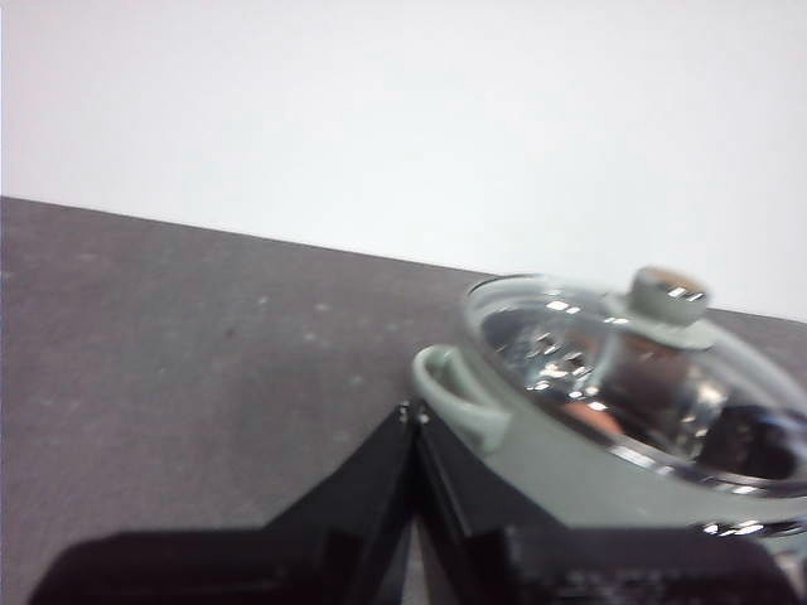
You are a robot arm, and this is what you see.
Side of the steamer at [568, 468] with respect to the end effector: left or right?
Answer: Should be right.
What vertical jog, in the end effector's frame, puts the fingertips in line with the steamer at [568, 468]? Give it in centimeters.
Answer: The steamer at [568, 468] is 10.7 centimeters down.
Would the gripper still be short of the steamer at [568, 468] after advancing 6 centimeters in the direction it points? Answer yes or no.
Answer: yes
